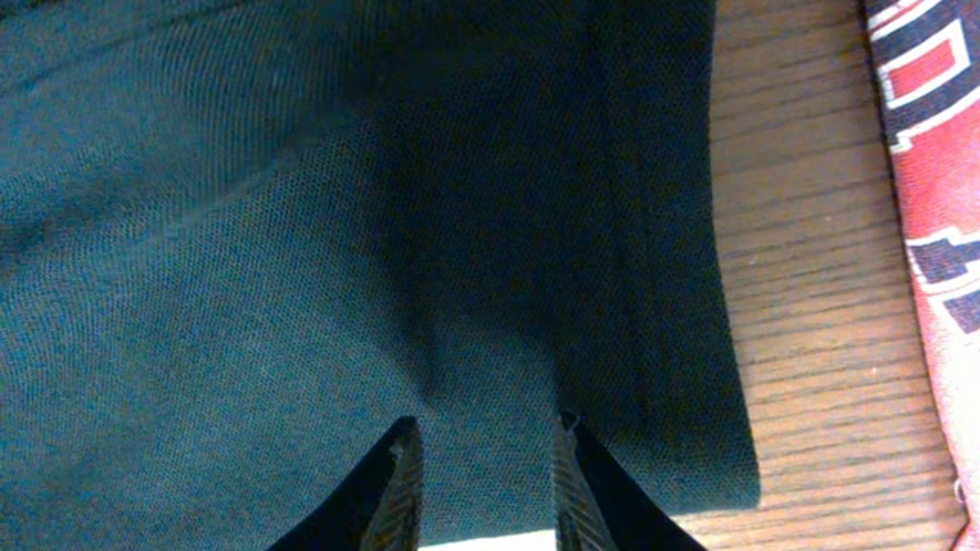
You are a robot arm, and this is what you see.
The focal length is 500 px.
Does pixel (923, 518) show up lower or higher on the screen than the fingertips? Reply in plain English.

Pixel (923, 518) is lower in the 2D image.

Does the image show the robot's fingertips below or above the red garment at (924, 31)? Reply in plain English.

The robot's fingertips appear below the red garment at (924, 31) in the image.

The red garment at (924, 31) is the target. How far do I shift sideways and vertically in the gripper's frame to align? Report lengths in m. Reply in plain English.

The gripper should go 0.07m right and 0.07m up.

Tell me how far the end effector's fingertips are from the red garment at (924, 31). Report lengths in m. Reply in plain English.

Looks like 0.10m.

